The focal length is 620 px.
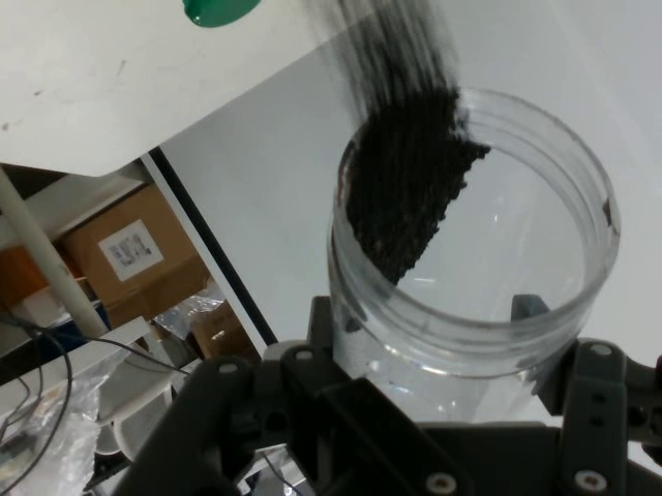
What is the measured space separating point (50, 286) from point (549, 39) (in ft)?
3.17

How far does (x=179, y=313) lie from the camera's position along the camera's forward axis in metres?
1.41

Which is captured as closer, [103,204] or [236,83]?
[236,83]

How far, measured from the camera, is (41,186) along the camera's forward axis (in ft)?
3.96

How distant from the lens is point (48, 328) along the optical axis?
1207 millimetres

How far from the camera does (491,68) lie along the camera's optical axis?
2.796 feet

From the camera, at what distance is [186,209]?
0.97 meters

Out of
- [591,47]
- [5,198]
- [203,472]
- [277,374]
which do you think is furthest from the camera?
[5,198]

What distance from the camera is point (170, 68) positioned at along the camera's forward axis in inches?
22.75

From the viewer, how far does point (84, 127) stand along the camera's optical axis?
0.60 m

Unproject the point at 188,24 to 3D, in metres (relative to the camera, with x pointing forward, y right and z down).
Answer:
(0.513, -0.116, -0.182)

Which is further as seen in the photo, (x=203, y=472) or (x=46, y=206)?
(x=46, y=206)

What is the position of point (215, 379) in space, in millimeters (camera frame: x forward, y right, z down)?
(133, -25, 28)

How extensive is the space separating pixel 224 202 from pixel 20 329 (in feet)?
1.74

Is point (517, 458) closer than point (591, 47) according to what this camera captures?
Yes

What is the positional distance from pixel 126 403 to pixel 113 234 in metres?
1.40

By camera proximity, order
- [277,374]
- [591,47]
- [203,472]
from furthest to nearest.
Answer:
[591,47]
[277,374]
[203,472]

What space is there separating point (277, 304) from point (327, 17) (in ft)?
1.60

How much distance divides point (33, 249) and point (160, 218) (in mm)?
283

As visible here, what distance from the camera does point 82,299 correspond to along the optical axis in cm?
109.3

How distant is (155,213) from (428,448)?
128.1cm

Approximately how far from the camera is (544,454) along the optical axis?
0.360ft

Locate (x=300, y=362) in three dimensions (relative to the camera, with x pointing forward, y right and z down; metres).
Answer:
(0.140, -0.007, 0.026)
